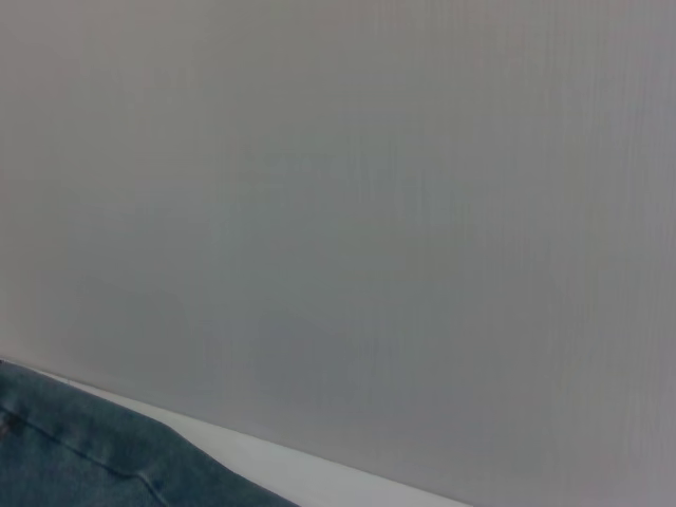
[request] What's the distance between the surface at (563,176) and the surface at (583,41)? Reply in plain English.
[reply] I get 5.5 cm.
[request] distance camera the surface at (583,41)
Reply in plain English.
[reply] It's roughly 25.5 cm from the lens.
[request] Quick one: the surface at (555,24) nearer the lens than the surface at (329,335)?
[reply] yes
